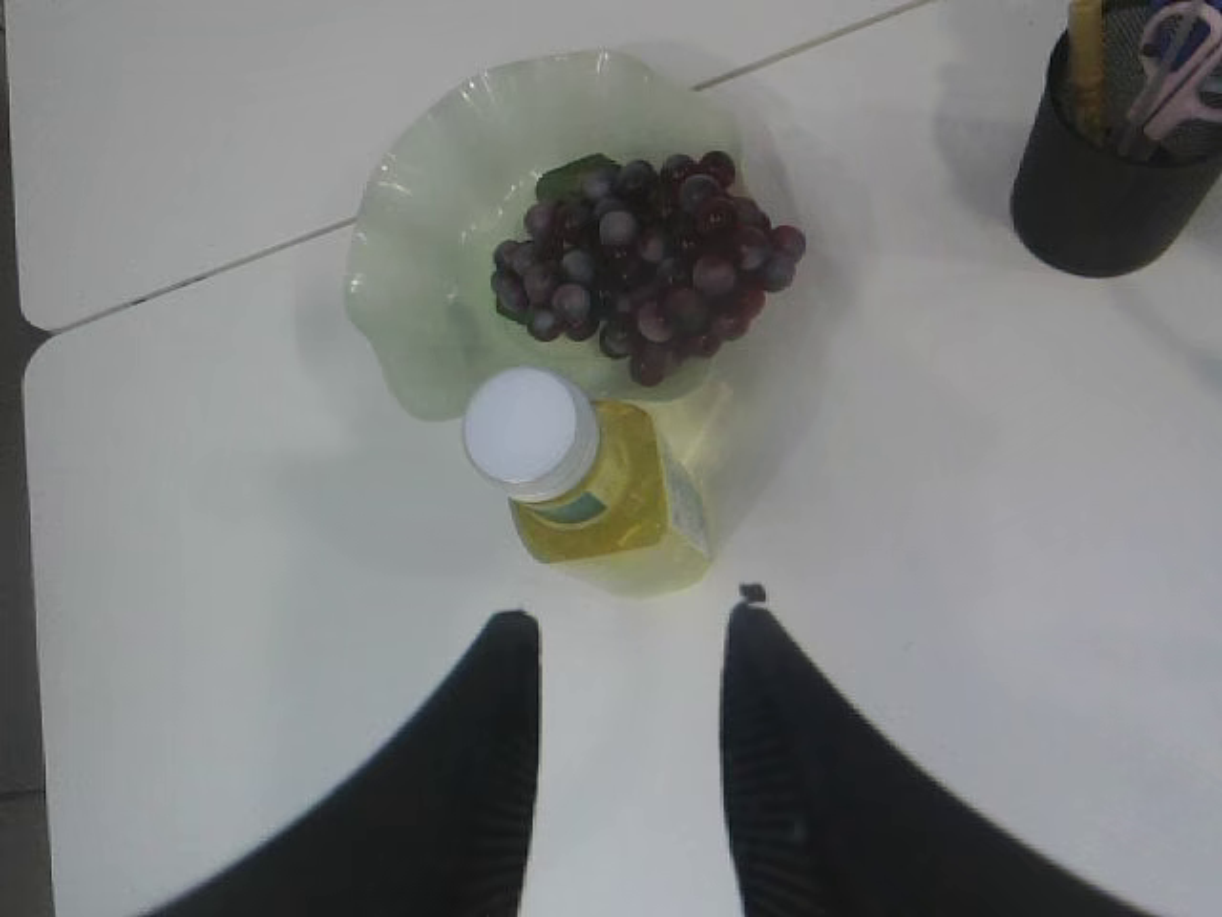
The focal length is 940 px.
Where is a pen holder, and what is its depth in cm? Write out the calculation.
Position in the image: (1096, 214)
Edge pixels: (1031, 131), (1175, 238)
Apparent size = sqrt((1175 - 1031)^2 + (238 - 131)^2) = 179 px
Actual size ≈ 8.4 cm
Distance = focal length * actual size / apparent size = 940 * 8.4 / 179 = 44.1 cm
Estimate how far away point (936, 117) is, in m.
0.508
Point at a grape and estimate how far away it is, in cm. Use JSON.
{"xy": [715, 276], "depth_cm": 40.2}
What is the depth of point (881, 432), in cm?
46.5
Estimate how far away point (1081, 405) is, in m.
0.445
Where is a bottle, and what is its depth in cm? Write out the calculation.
Position in the image: (604, 505)
Edge pixels: (518, 528), (660, 437)
Apparent size = sqrt((660 - 518)^2 + (528 - 437)^2) = 169 px
Actual size ≈ 6.3 cm
Distance = focal length * actual size / apparent size = 940 * 6.3 / 169 = 35.0 cm
